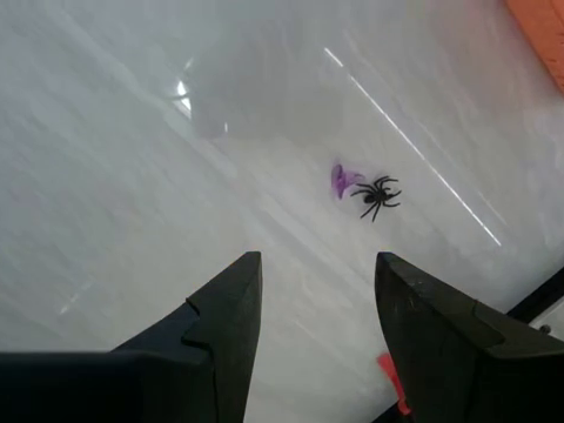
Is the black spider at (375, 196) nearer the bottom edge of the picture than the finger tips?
No.

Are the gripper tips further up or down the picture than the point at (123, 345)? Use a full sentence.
The gripper tips are further up in the picture.

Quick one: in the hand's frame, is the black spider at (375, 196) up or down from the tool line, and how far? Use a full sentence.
In the tool frame, the vertical correction needed to align with the black spider at (375, 196) is 3.0 cm down.

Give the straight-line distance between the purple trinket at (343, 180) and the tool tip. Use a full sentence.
Measured at the fingertips, my distance to the purple trinket at (343, 180) is 16.0 cm.

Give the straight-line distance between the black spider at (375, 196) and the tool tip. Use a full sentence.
Measured at the fingertips, my distance to the black spider at (375, 196) is 17.0 cm.

